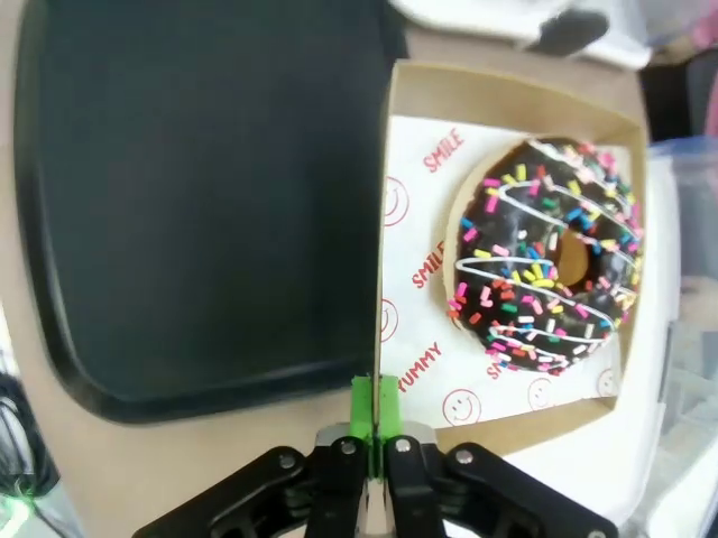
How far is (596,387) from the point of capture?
0.162 meters

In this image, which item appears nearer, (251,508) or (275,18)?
(251,508)

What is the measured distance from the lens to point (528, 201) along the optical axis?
0.382 feet

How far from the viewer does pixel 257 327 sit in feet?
0.822

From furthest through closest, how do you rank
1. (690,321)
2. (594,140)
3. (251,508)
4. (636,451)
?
(636,451), (690,321), (594,140), (251,508)

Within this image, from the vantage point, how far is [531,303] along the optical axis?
0.402 ft

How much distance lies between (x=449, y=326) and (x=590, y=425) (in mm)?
296

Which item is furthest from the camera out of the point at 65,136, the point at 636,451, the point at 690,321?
the point at 636,451

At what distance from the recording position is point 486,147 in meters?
0.141

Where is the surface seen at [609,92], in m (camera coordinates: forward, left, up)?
(0.311, -0.243, 0.180)

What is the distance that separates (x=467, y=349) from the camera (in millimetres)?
151

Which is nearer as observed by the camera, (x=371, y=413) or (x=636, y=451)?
(x=371, y=413)

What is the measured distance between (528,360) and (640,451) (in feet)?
1.348

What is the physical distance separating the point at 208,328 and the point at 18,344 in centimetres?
14.6

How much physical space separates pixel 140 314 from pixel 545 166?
236mm

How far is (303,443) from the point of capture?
268 millimetres

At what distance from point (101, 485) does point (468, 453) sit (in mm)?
284

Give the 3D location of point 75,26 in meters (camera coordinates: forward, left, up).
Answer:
(0.190, 0.197, 0.175)

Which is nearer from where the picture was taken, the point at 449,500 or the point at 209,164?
the point at 449,500

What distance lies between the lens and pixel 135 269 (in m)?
0.226

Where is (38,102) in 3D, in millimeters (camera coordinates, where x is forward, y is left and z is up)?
(192, 216, 118)

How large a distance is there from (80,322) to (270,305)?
131 mm

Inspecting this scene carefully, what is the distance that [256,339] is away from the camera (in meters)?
0.251
